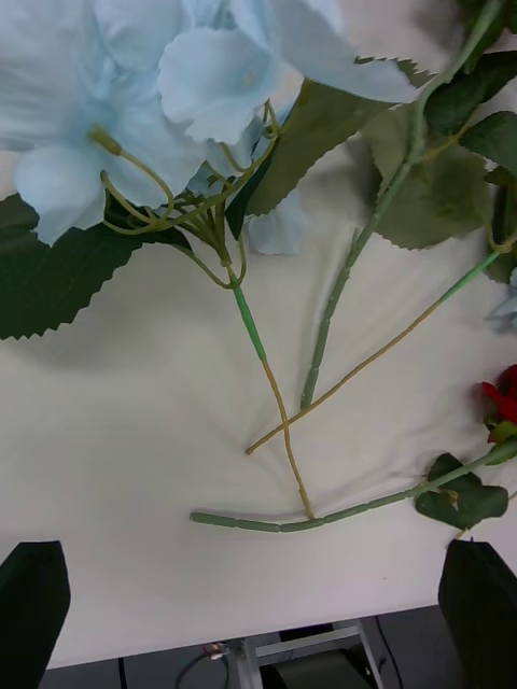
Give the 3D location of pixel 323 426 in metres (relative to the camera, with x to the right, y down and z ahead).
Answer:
(0.045, 0.055, 0.285)

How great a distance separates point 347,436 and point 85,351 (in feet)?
0.591

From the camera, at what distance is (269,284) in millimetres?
245

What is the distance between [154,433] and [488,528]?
1.054ft

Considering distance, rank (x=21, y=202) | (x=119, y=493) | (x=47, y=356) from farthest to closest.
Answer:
1. (x=119, y=493)
2. (x=47, y=356)
3. (x=21, y=202)

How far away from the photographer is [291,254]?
24.5cm

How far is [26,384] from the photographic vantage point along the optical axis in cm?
21.5

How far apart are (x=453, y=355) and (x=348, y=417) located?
0.307 ft

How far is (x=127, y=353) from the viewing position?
228 millimetres

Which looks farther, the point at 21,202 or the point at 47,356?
the point at 47,356

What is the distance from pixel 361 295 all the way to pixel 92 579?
24.3 cm

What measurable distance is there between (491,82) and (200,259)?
0.620 ft

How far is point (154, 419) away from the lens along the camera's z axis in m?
0.243

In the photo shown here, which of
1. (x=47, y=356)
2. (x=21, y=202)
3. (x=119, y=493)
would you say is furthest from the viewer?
(x=119, y=493)

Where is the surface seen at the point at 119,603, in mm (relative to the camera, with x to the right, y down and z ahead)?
(-88, 166, 268)

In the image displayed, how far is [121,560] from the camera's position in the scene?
0.260 meters

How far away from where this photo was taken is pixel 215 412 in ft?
0.838

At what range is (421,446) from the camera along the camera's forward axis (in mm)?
322

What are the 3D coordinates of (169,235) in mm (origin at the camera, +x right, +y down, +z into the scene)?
(-44, -56, 215)

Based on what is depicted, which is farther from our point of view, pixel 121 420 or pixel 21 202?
pixel 121 420

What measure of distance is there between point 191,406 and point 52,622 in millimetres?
159

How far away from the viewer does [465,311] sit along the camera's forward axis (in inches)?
11.87

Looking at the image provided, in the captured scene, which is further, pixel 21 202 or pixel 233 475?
pixel 233 475
